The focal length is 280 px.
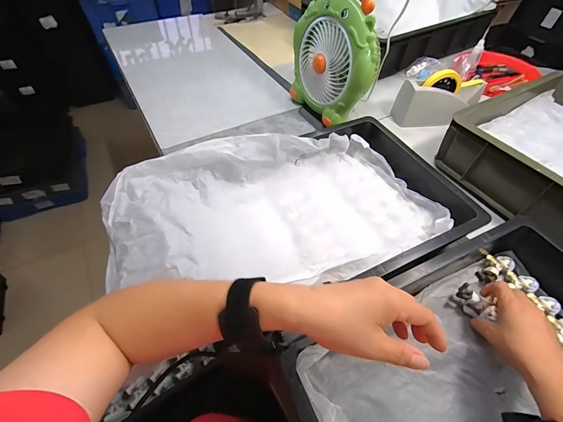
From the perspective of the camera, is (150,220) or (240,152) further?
(240,152)

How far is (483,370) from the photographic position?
0.366 m

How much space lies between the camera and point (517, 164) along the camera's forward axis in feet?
1.606

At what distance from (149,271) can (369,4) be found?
0.571m

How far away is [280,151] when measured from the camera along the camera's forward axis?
0.502 m

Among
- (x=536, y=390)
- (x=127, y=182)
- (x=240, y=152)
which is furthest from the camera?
(x=240, y=152)

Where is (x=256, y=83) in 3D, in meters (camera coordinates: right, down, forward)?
(-0.069, -0.355, 0.768)

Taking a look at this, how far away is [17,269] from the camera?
141.6cm

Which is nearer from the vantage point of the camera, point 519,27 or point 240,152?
point 240,152

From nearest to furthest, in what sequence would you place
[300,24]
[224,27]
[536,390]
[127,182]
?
[536,390]
[127,182]
[300,24]
[224,27]

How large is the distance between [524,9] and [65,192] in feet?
9.111

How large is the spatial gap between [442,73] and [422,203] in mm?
351

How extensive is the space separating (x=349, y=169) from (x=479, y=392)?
389mm

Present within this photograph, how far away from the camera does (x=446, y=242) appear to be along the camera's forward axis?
393mm

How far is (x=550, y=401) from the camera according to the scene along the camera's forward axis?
0.272m

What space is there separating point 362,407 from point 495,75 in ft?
3.139

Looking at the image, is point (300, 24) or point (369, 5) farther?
point (300, 24)

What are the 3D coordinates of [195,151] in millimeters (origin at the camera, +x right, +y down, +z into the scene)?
(-136, -94, 437)

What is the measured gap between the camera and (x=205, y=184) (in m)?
0.441

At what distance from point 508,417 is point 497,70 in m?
0.925

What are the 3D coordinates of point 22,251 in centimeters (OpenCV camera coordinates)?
(-136.8, 21.5, 146.3)

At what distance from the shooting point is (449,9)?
903mm

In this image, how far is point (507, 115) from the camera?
0.619 meters
